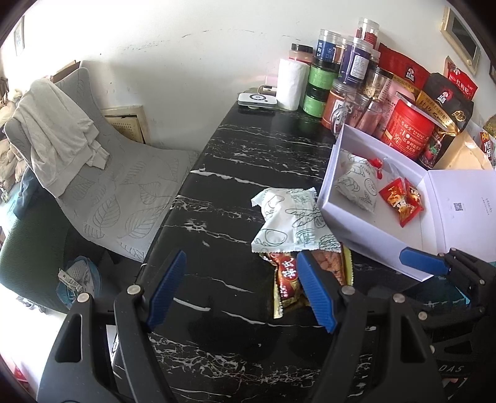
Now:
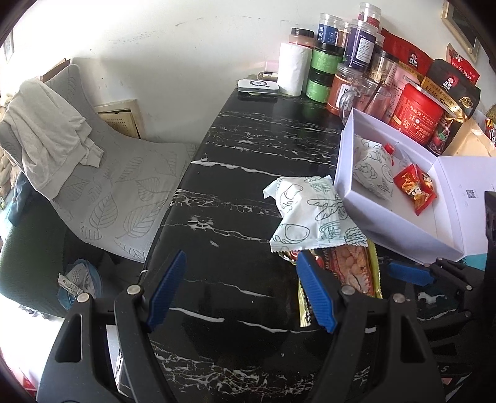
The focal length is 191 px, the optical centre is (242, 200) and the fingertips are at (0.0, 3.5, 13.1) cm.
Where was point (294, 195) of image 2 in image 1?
[275, 205]
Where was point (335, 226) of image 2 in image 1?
[310, 233]
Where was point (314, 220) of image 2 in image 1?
[291, 227]
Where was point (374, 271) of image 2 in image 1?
[347, 275]
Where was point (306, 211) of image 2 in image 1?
[284, 218]
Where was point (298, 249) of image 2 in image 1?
[276, 251]
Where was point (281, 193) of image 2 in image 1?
[266, 203]
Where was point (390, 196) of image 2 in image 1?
[372, 207]
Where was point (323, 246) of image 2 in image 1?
[298, 249]
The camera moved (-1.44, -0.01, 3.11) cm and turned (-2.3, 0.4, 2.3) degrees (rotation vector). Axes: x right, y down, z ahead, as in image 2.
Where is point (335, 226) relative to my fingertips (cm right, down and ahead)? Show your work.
In image 1: (310, 233)
Lens distortion: too large to triangulate
Depth by eye ≈ 15.9 cm
Right of the camera ≈ 8.5 cm
Down from the camera ≈ 2.4 cm
From the fingertips = (right, down, depth) − fingertips = (8.5, 2.4, 15.9) − (0.0, 3.5, 13.1) = (8.5, -1.1, 2.8) cm
Would the fingertips close on that exact spot? no
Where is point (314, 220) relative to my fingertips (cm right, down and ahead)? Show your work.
In image 1: (291, 227)
Lens distortion: too large to triangulate
Depth by eye ≈ 16.1 cm
Right of the camera ≈ 6.4 cm
Down from the camera ≈ 1.8 cm
From the fingertips = (right, down, depth) − fingertips = (6.4, 1.8, 16.1) − (0.0, 3.5, 13.1) = (6.4, -1.7, 3.0) cm
Would the fingertips close on that exact spot? no
